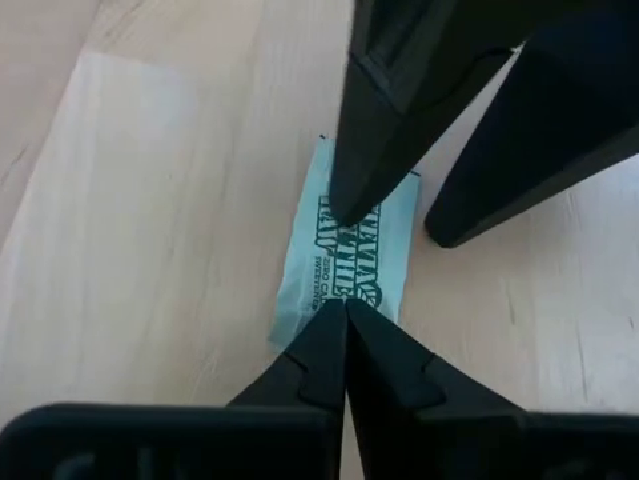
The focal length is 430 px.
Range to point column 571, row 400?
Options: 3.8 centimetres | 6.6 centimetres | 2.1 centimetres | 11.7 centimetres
11.7 centimetres
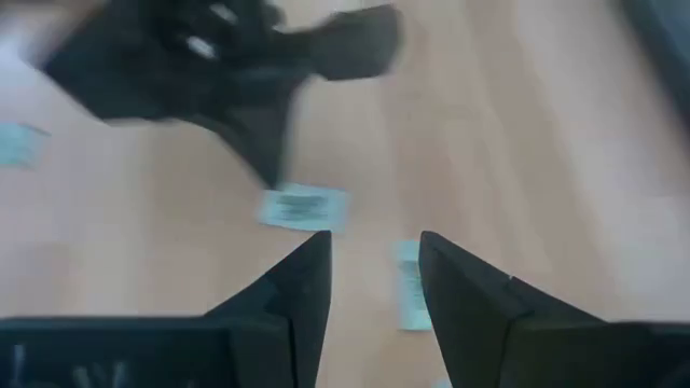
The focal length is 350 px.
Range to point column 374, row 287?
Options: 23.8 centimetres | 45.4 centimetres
23.8 centimetres
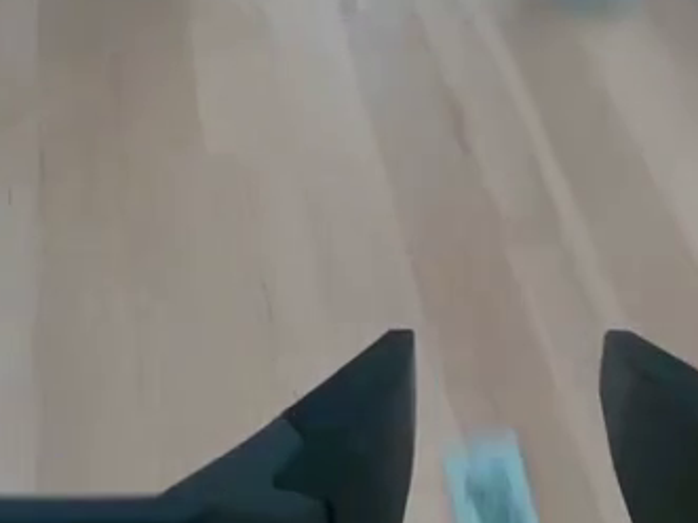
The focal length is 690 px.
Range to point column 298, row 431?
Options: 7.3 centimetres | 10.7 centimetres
7.3 centimetres
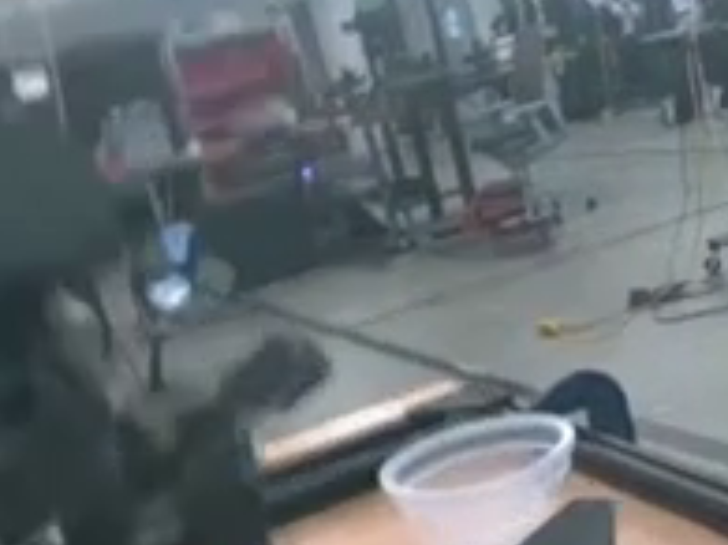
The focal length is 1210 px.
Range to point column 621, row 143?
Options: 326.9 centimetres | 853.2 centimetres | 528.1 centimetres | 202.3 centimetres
528.1 centimetres
